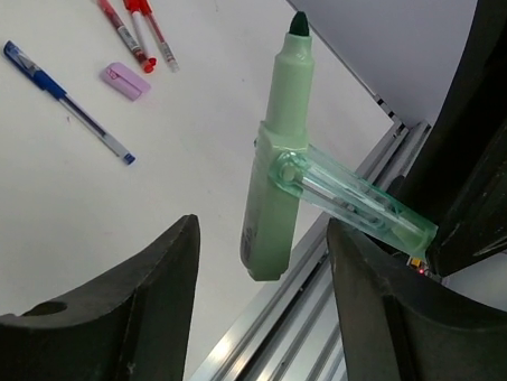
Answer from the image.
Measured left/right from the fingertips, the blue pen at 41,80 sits 20 centimeters left.
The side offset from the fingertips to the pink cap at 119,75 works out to 15 centimeters left.
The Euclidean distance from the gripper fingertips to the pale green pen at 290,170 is 4 centimeters.
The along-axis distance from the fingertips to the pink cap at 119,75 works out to 26 centimeters.
